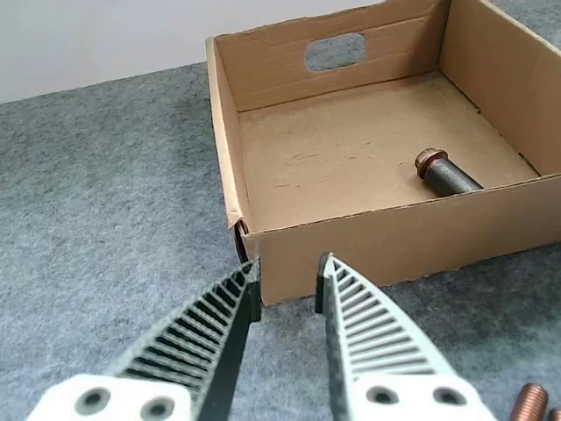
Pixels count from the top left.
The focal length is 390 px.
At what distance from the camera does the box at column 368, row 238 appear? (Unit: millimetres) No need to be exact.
roughly 163 mm
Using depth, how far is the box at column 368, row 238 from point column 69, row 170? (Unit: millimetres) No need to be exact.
roughly 253 mm
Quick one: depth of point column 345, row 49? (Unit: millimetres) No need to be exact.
roughly 402 mm
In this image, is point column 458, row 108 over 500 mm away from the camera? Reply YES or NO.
NO
